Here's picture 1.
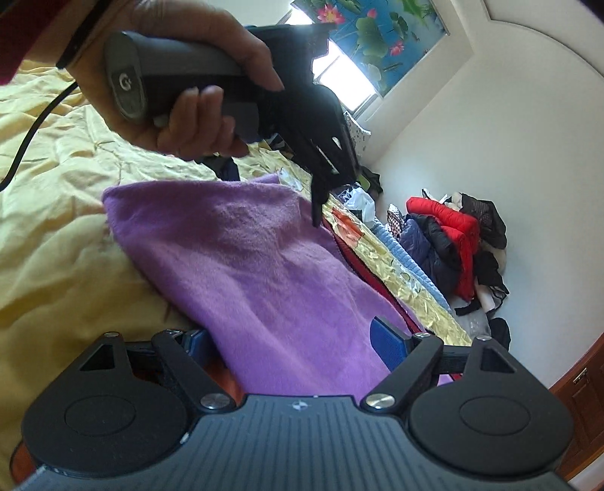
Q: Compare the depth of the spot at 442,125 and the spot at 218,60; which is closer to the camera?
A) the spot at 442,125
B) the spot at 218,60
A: B
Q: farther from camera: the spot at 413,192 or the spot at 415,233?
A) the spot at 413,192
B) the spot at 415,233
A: A
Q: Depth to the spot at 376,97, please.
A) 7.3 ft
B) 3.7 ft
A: A
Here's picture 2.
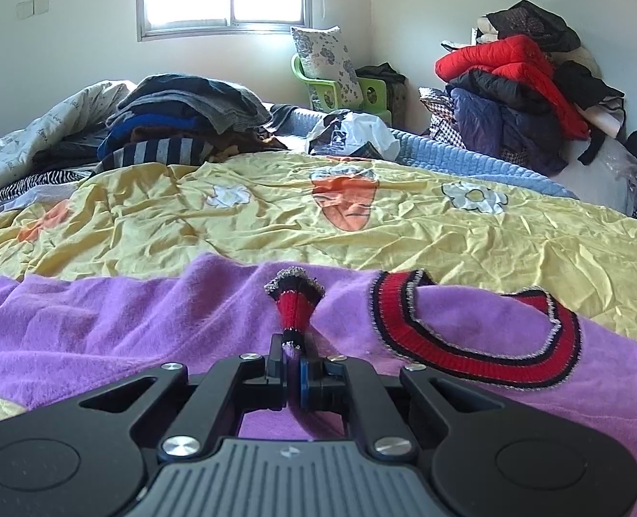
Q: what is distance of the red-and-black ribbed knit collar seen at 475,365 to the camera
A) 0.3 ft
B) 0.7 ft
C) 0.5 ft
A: B
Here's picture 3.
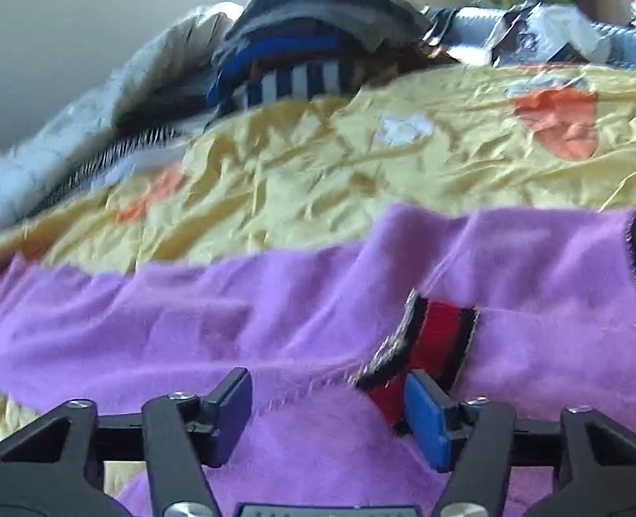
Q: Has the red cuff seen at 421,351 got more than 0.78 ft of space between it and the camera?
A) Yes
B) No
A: B
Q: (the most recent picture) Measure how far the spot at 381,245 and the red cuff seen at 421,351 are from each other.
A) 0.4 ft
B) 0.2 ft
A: B
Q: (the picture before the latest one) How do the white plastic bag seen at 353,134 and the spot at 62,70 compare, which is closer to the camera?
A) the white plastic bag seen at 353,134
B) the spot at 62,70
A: A
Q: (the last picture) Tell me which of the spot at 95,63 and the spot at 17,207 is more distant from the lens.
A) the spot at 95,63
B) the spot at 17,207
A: A
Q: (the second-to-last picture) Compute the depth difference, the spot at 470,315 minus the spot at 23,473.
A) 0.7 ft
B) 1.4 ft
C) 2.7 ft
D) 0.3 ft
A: A
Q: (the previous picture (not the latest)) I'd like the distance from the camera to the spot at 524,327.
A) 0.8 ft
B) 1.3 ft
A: A
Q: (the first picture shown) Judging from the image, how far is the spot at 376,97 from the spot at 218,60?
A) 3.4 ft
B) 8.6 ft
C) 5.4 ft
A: B
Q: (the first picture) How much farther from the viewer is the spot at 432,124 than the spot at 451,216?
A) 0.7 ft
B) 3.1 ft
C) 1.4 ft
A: B
